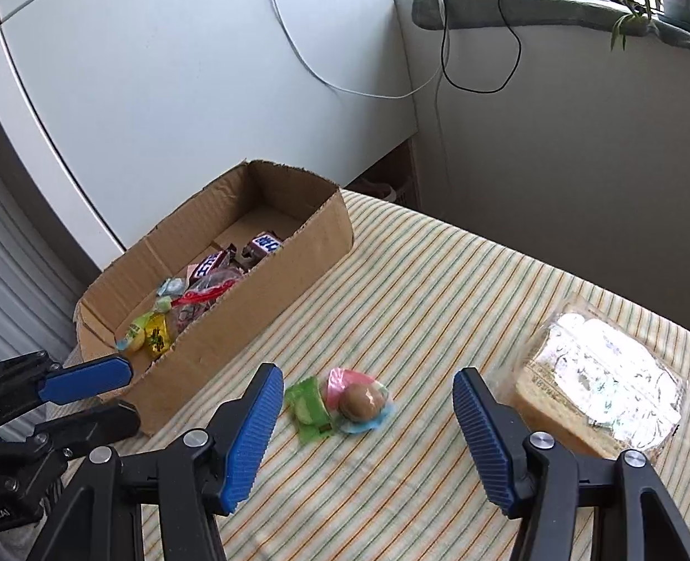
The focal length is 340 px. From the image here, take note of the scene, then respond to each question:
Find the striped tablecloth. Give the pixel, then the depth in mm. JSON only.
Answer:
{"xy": [474, 295], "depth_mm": 247}

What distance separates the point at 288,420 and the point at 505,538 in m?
0.160

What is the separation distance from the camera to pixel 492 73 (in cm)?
48.2

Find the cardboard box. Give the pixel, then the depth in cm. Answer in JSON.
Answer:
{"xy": [263, 317], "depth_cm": 26.7}

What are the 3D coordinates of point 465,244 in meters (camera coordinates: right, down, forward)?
(0.104, -0.031, 0.283)

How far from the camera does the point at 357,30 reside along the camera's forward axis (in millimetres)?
481

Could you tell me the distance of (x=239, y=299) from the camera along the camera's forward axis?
233 millimetres

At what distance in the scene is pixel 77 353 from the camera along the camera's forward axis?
32.6 cm

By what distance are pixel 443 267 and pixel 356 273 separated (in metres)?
0.074

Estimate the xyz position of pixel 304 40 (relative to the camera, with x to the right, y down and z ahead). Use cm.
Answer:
(-6.7, -36.6, 42.8)

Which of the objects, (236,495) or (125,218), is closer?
(236,495)

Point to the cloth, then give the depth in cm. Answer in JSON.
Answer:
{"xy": [418, 517], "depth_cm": 15.7}

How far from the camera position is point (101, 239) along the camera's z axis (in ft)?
1.107

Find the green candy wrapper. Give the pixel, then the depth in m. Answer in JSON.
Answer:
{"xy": [310, 409], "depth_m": 0.215}

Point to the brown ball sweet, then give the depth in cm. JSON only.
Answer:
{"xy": [360, 401], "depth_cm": 20.1}

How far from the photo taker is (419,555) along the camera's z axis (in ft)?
0.464

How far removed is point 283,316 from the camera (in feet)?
0.925

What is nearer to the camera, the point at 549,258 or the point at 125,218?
the point at 125,218

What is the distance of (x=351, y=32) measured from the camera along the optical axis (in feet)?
1.561

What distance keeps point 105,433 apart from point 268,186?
31.9 centimetres

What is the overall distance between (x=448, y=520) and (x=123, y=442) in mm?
262
